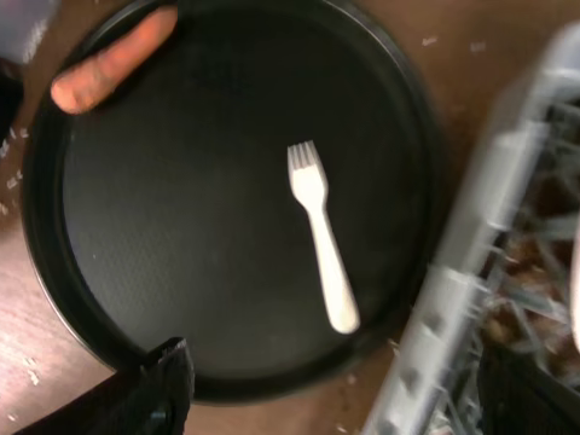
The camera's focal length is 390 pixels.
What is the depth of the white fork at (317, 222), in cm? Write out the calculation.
True size ≈ 16.0 cm
Edges: (298, 143), (345, 332)
Size in the image = √((345 - 298)² + (332 - 143)²) = 195 px
Distance = focal length · true size / size in the image = 390 · 16.0 / 195 = 32.0 cm
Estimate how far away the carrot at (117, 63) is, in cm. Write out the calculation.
True size ≈ 12.3 cm
Edges: (57, 104), (176, 23)
Size in the image = √((176 - 57)² + (104 - 23)²) = 144 px
Distance = focal length · true size / size in the image = 390 · 12.3 / 144 = 33.3 cm
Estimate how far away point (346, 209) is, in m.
0.326
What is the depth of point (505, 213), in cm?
22.1
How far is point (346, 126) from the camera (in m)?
0.330
